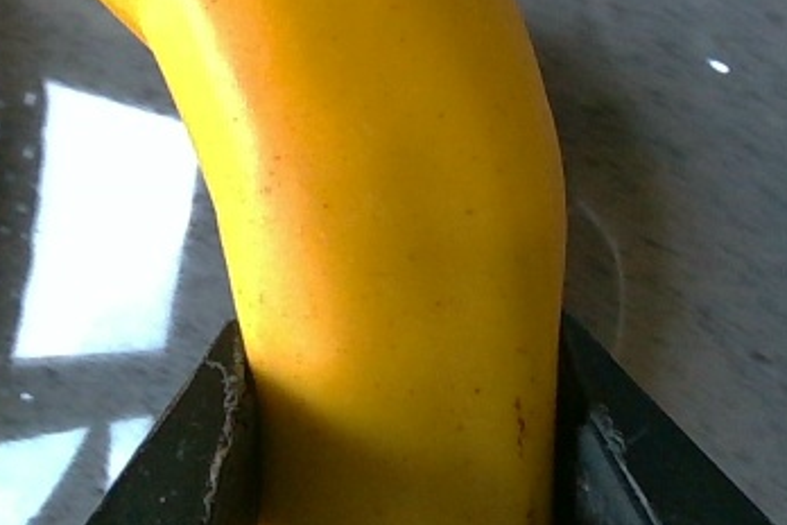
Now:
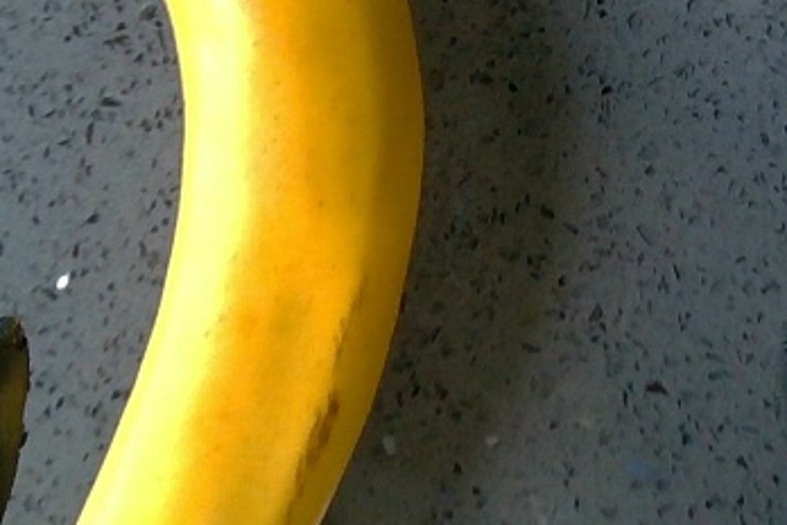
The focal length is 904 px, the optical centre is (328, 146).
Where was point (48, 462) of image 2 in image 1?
hidden
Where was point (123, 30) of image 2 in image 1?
hidden
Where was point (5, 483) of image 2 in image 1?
on the gripper
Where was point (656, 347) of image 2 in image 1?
[721, 304]
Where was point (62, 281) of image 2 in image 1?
hidden
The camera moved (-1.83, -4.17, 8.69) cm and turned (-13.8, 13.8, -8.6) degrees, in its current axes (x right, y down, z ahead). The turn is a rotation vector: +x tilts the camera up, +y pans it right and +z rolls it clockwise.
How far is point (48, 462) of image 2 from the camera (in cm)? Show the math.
Match in image 1: hidden, so can't triangulate
Estimated depth ≈ 18.1 cm
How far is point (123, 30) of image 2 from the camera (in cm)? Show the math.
Match in image 1: hidden, so can't triangulate
Estimated depth ≈ 17.7 cm
